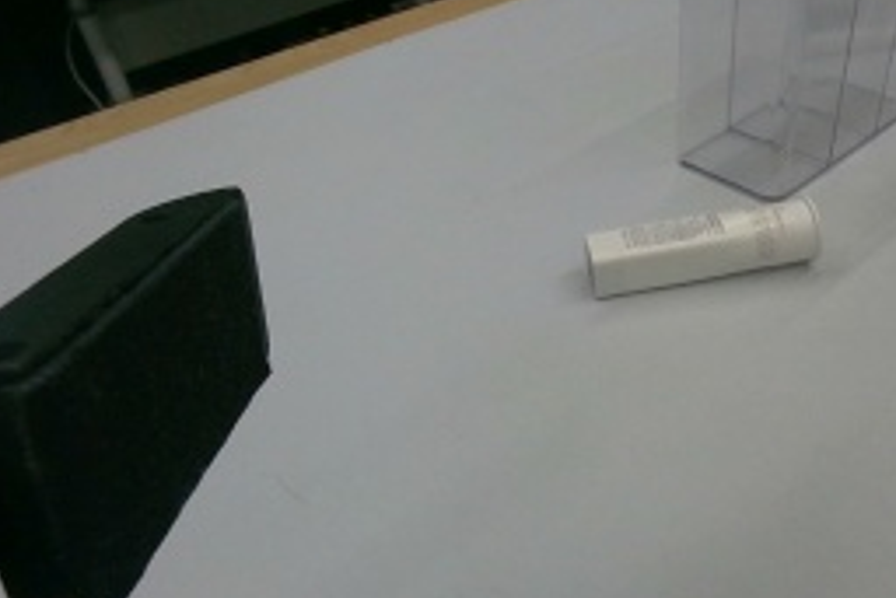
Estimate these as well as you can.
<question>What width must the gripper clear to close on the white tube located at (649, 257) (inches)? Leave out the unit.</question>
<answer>1.0</answer>
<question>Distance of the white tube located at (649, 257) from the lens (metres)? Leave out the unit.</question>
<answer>0.287</answer>
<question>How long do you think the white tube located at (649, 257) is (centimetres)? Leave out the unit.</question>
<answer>8.8</answer>
